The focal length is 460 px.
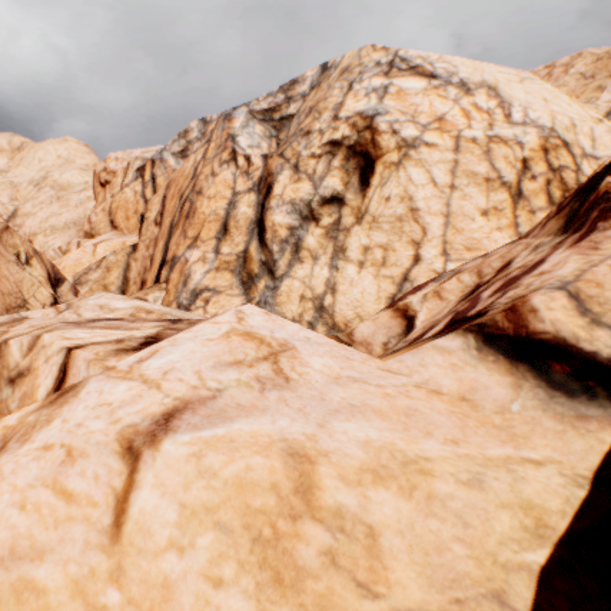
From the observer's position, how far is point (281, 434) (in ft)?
13.0

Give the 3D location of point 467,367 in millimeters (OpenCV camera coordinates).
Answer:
(1605, 633, 4830)

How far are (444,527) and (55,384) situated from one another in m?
4.60

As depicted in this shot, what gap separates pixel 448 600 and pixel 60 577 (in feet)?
9.09

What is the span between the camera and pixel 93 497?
11.2 ft

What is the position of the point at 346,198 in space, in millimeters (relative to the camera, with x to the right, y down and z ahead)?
(1320, -3604, 16062)

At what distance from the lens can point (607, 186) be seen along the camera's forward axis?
604 cm

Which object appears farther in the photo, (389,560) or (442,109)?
(442,109)

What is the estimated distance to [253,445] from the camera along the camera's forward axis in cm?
381

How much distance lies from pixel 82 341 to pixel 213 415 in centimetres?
265

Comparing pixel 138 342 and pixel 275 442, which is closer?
pixel 275 442

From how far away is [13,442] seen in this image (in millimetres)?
4232

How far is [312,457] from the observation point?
12.3 feet

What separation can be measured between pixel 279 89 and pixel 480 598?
22.7 m

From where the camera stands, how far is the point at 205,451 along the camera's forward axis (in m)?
3.70

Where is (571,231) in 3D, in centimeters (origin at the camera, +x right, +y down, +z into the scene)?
(327, -91, 623)

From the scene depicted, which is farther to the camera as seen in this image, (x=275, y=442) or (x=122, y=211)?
(x=122, y=211)

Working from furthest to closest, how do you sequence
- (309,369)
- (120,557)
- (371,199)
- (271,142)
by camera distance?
(271,142) > (371,199) > (309,369) > (120,557)

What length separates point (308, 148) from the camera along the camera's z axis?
656 inches

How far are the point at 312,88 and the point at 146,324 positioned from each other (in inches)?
693

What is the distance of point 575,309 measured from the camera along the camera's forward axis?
4506 mm

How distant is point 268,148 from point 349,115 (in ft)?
16.0

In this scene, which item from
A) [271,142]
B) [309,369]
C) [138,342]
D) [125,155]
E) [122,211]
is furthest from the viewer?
[125,155]
